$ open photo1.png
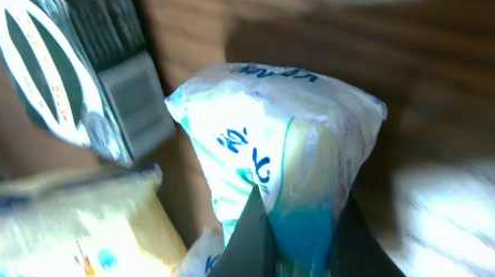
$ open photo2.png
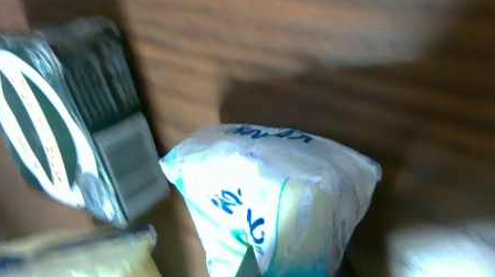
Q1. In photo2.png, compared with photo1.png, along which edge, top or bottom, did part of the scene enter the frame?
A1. top

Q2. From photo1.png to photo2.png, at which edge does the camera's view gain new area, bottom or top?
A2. top

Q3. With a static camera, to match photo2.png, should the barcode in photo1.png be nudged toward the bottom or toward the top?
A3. toward the bottom

